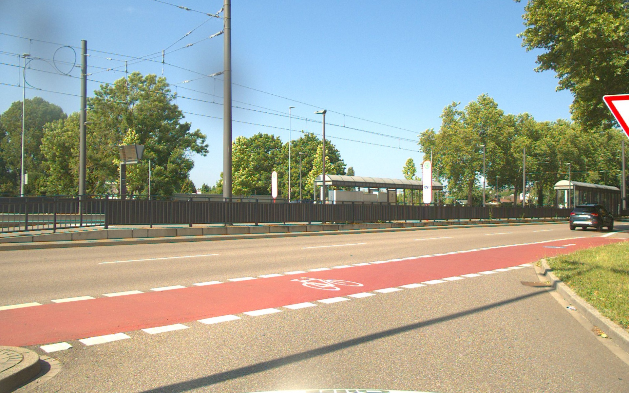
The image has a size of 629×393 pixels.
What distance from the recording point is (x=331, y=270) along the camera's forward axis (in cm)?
1137

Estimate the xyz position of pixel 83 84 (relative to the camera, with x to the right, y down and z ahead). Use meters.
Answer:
(-12.00, -5.27, 26.86)

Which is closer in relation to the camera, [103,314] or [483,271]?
[103,314]

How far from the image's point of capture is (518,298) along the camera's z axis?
8.48 meters

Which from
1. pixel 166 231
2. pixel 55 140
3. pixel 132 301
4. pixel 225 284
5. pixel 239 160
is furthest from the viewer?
pixel 55 140

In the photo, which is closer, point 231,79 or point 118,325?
point 118,325

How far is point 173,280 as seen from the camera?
9.47 metres

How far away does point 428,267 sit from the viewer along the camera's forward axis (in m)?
12.2

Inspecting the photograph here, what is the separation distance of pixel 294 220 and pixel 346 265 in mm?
8841

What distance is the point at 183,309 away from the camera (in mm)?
7192

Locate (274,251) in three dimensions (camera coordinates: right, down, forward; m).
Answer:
(-1.28, 1.57, 15.05)

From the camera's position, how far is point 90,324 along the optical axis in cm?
614

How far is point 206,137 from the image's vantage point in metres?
67.7

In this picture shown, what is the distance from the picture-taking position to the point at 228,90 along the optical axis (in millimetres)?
18988

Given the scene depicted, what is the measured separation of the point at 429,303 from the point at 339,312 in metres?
1.65

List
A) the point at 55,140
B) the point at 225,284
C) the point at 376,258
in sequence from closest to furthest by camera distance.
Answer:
1. the point at 225,284
2. the point at 376,258
3. the point at 55,140

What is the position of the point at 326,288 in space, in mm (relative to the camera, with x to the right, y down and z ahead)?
(120, 1553, 9052)

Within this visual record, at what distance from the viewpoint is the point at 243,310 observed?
7.07 m

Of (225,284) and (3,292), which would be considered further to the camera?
(225,284)

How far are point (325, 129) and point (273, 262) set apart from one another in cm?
1108

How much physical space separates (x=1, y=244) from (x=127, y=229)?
4.12 m

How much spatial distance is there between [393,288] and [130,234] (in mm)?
9338

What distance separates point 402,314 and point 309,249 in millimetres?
8823
